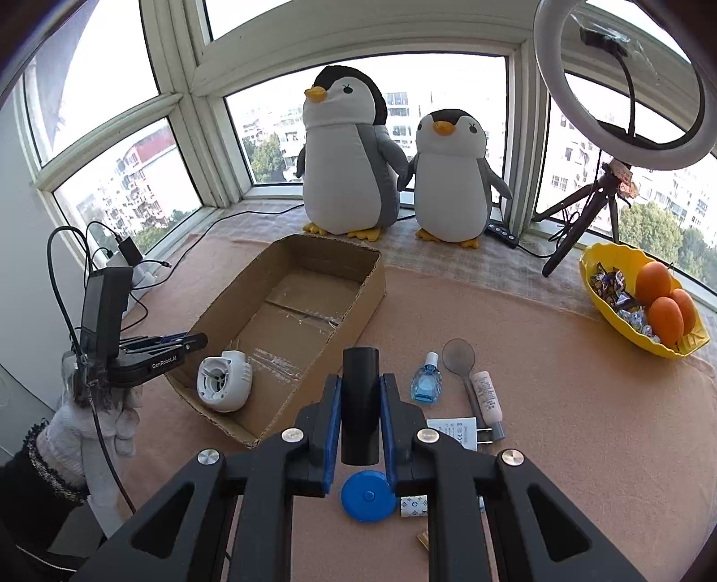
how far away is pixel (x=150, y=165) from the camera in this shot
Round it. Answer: 47 cm
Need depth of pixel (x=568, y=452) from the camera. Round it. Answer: 19 cm
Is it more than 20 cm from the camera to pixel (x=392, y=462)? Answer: no
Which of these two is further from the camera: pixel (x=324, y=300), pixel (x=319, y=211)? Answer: pixel (x=319, y=211)
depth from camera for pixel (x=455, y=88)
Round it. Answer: 32 cm
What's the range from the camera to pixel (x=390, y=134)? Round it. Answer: 42 cm
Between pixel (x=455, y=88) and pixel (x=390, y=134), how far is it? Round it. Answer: 15 cm
